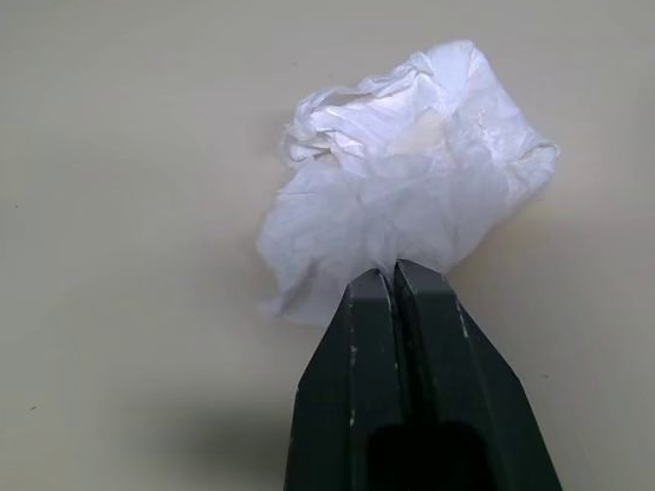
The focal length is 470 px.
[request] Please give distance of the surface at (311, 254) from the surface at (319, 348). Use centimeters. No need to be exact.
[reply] 4 centimetres.
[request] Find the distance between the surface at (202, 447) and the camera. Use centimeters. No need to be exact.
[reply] 9 centimetres.
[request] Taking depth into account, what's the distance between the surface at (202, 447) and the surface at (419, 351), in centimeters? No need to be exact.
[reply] 5 centimetres.
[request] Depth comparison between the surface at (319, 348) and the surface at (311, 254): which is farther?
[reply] The surface at (311, 254).
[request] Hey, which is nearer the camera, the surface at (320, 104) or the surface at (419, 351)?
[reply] The surface at (419, 351).
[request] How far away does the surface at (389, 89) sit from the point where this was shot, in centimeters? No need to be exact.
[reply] 12 centimetres.
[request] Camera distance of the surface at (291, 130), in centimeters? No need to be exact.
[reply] 12 centimetres.
